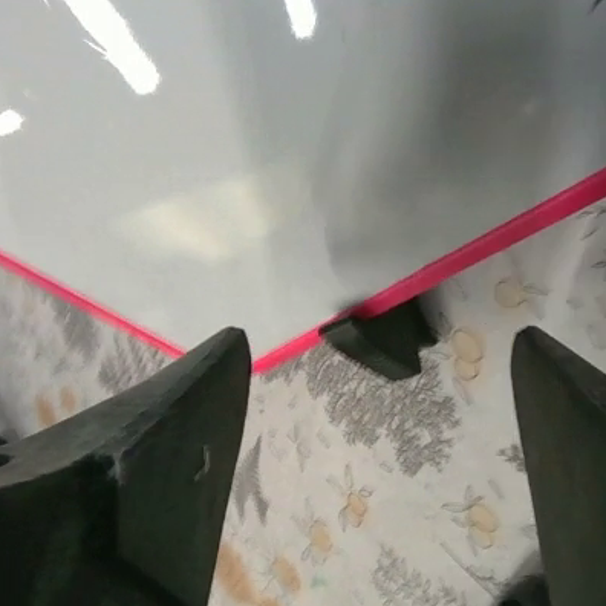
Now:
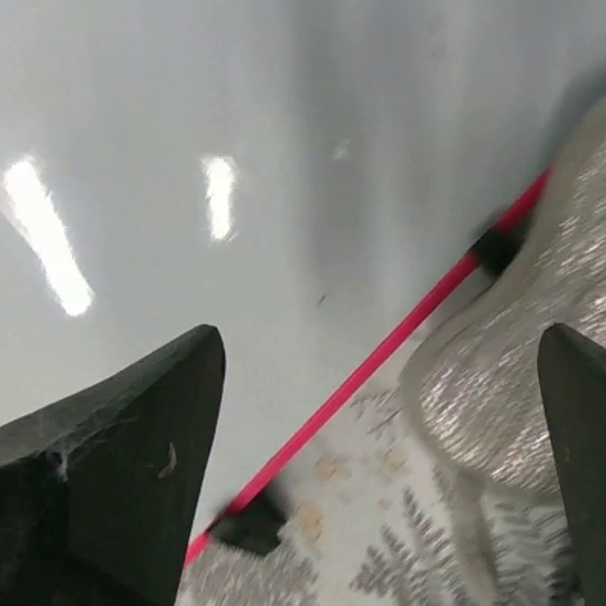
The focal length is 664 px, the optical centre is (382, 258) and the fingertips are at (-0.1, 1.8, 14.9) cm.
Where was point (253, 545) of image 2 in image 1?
[381, 366]
